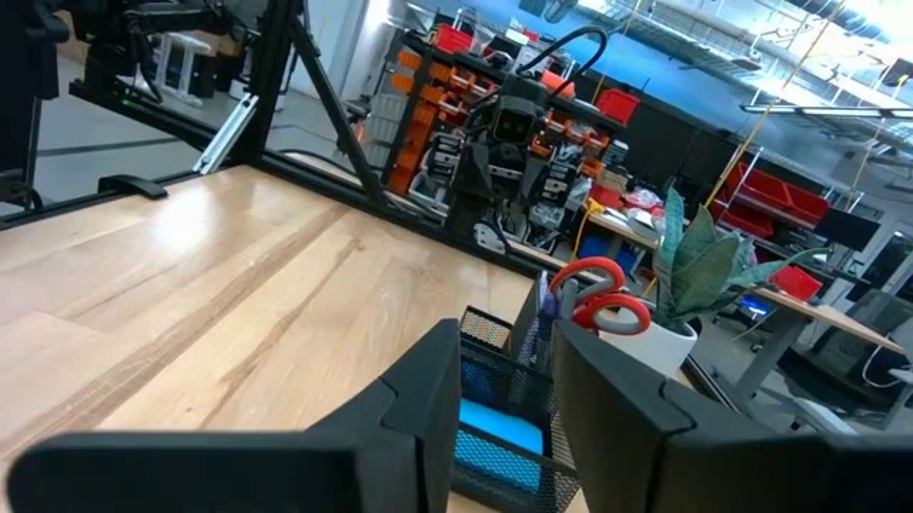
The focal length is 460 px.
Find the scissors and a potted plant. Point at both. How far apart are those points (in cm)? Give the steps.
Scissors: pixel (581, 304), depth ≈ 35.3 cm
Potted plant: pixel (708, 270), depth ≈ 49.4 cm
Gap in the image plane ≈ 17.7 cm
Depth gap = 49.4 - 35.3 = 14.1 cm
Straight-line distance = sqrt(gap in the image plane^2 + depth gap^2) = sqrt(17.7^2 + 14.1^2) = 22.6 cm
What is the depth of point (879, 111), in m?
4.143
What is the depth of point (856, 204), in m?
4.462
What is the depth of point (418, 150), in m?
2.556
